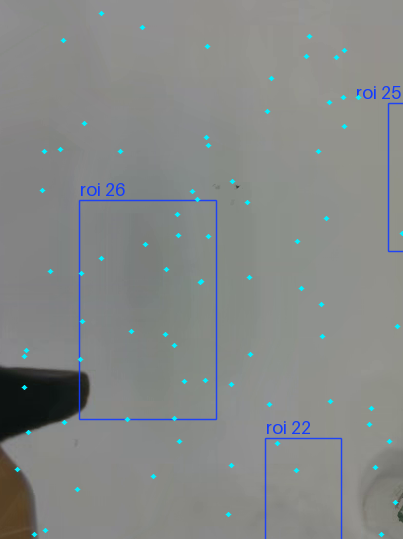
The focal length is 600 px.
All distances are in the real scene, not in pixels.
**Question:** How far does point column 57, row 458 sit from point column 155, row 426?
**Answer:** 9 cm

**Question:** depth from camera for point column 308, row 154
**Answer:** 59 cm

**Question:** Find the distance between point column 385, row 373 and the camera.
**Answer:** 62 cm

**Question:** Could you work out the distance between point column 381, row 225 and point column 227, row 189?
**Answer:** 18 cm

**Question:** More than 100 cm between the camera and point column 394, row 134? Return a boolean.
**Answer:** false

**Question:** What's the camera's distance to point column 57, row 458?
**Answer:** 46 cm

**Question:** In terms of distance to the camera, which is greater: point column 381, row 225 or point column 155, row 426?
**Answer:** point column 381, row 225

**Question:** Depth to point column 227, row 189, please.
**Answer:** 55 cm

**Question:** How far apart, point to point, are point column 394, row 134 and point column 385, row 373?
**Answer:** 25 cm

